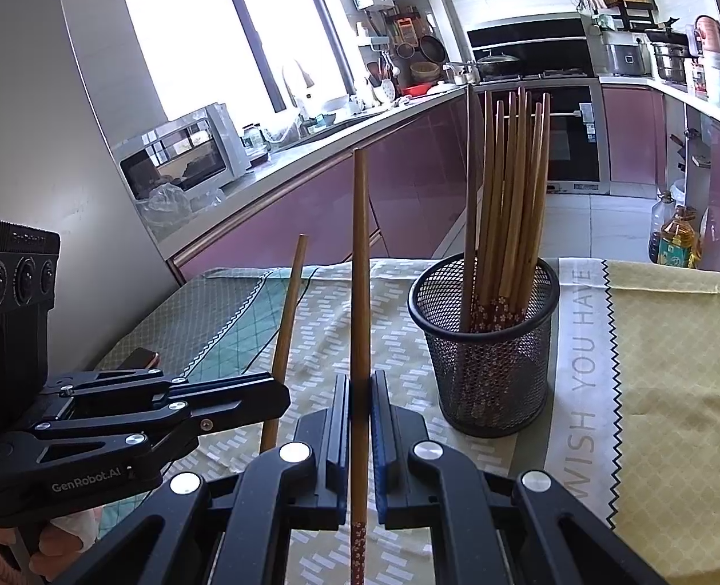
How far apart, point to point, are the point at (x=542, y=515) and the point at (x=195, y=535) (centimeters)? My estimate is 7.1cm.
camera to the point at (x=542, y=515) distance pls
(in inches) Depth: 2.1in.
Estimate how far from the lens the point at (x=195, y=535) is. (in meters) 0.054m.
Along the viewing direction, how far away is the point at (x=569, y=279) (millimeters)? Roughly 292mm from the viewpoint.
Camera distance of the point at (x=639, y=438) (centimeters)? I'd say 15.9cm.
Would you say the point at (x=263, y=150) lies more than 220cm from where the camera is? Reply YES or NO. NO.
